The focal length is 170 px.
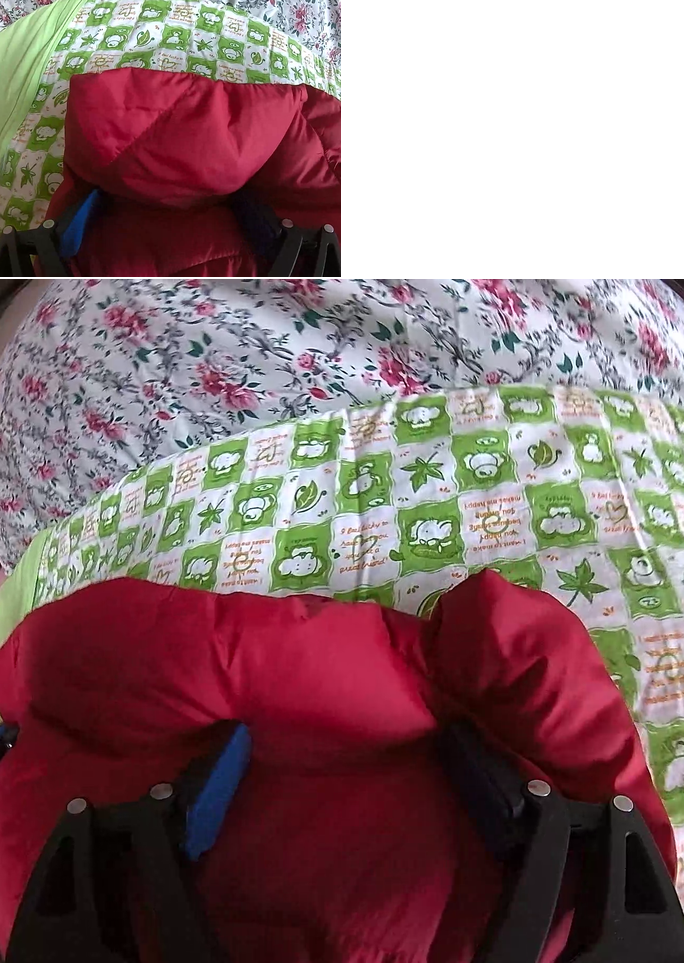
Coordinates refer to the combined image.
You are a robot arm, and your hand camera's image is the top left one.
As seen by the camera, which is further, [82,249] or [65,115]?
[65,115]

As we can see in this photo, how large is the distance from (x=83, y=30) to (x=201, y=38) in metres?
0.167

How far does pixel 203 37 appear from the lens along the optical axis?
196 millimetres

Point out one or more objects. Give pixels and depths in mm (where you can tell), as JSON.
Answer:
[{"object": "red padded jacket", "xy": [181, 136]}, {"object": "green-and-white checked quilt", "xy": [147, 39], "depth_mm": 192}]

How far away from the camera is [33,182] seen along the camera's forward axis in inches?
4.63

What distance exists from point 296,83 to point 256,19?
119mm

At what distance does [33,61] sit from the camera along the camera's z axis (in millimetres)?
166

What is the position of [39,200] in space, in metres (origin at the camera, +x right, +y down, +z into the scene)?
(-0.119, 0.056, 0.112)

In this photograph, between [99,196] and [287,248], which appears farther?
[99,196]

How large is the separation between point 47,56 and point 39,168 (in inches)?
6.14

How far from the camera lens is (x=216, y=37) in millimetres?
196

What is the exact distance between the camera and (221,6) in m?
0.191

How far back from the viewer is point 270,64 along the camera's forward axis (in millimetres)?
198

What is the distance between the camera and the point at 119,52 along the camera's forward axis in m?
0.185

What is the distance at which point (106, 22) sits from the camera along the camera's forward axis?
0.186 meters

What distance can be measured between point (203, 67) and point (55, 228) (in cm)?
20.7

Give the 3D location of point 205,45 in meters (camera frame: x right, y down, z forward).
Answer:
(0.046, -0.123, 0.197)
